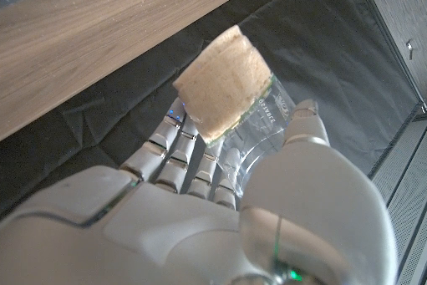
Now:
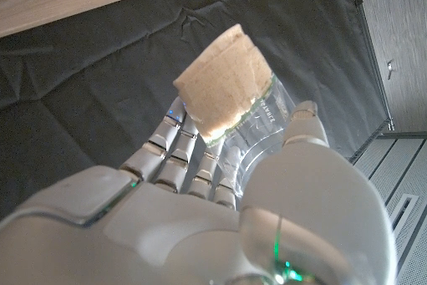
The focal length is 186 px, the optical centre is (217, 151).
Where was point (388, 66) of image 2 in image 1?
[408, 46]
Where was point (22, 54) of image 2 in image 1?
[82, 109]
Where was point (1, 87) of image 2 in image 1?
[68, 140]
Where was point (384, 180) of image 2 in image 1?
[426, 165]
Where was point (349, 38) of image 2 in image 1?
[363, 30]
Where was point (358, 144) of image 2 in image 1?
[392, 133]
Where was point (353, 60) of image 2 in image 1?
[371, 51]
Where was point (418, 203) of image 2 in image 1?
out of view
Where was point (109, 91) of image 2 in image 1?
[151, 126]
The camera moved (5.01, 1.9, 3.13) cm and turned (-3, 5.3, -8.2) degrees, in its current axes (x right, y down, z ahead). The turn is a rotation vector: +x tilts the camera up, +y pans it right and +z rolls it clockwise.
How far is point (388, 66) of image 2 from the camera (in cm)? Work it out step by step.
In image 1: (408, 46)
Lens distortion: small, but non-square pixels can throw off triangulation
Depth by eye ≈ 165.0 cm
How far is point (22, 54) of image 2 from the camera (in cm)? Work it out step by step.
In image 1: (82, 109)
Lens distortion: small, but non-square pixels can throw off triangulation
Depth by eye ≈ 38.0 cm
